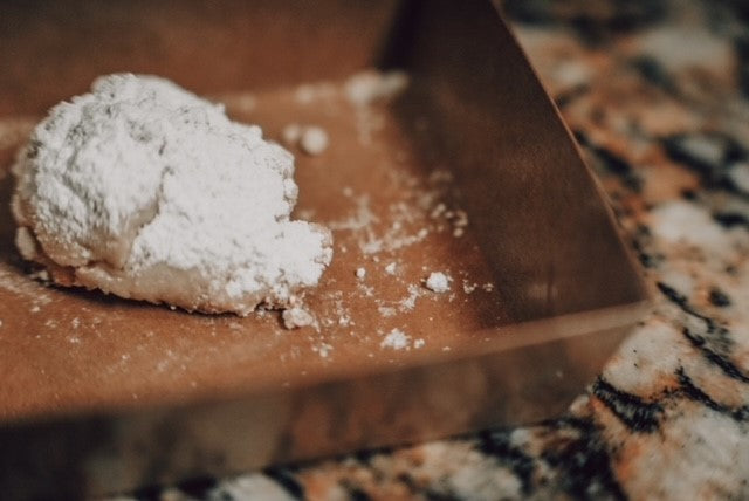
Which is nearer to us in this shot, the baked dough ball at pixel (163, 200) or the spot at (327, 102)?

The baked dough ball at pixel (163, 200)

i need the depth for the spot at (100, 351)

Approximately 164 mm

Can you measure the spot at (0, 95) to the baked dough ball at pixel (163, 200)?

Approximately 52 mm

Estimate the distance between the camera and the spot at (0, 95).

Approximately 194 mm

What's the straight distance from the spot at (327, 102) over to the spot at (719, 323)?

Approximately 88 mm

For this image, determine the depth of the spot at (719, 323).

Approximately 175 mm

